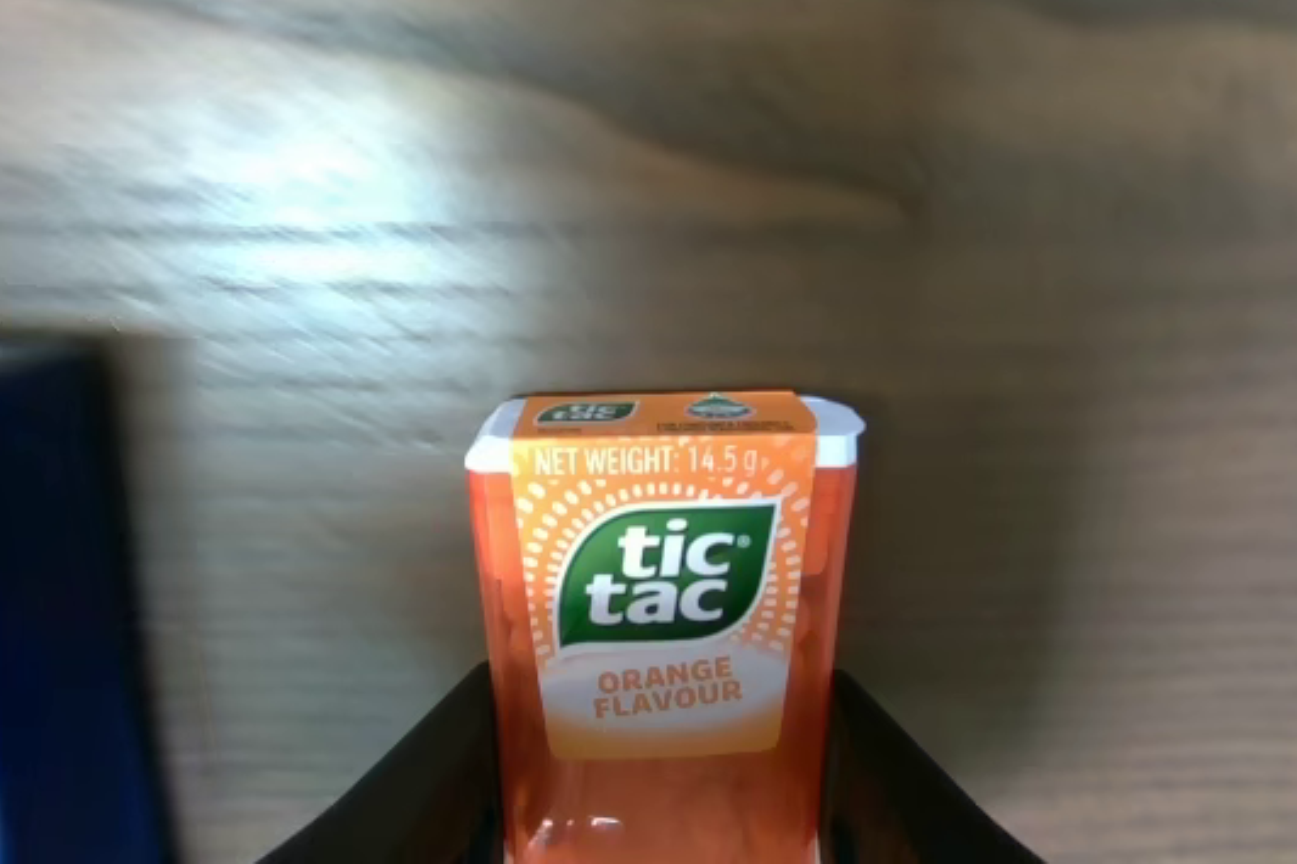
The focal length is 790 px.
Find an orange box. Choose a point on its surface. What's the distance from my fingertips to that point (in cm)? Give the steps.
Where the fingertips would meet: at (649, 719), depth ≈ 9.6 cm
Orange box: at (660, 500), depth ≈ 7.5 cm
Ahead = object depth - fingertip depth = 7.5 - 9.6 = -2.1 cm
Right of the fingertips ≈ 0.1 cm
Down from the fingertips ≈ -2.9 cm
Distance = √(ahead² + right² + down²) = √((-2.1)² + 0.1² + (-2.9)²) = 3.6 cm
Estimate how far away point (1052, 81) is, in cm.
8.5
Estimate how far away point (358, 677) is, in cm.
9.8
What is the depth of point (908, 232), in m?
0.088
